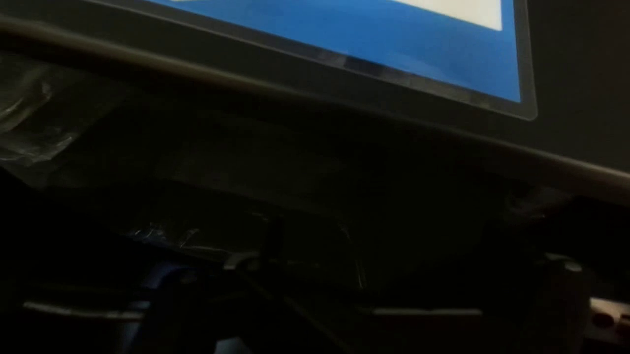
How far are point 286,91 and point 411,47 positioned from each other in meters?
0.06

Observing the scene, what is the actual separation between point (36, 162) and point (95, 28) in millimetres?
221

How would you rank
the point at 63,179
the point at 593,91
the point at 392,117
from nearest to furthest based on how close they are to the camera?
the point at 392,117, the point at 593,91, the point at 63,179

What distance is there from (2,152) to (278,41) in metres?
0.26

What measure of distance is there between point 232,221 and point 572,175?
429mm

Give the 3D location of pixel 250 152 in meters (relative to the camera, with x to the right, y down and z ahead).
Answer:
(-0.088, -0.037, 0.486)

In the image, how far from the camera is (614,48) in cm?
17.0

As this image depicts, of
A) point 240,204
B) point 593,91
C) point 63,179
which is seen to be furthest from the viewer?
point 240,204

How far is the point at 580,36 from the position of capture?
170 mm

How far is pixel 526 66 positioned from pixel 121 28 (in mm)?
163

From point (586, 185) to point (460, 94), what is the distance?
0.06 metres

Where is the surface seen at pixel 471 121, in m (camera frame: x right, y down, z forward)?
(0.060, -0.022, 0.139)

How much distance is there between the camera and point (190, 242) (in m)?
0.49

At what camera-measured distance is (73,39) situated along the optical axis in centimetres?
13.0

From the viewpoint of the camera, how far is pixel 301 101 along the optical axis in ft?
0.44

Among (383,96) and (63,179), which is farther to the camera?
(63,179)

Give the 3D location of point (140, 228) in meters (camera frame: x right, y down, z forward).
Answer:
(-0.232, 0.065, 0.477)

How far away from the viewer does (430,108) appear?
0.14 metres

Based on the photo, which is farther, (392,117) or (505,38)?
(505,38)

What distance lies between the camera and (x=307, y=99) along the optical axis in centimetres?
13.4

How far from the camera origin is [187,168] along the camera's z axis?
1.633 feet

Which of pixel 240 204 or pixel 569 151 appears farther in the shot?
pixel 240 204

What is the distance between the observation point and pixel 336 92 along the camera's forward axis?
0.14 metres
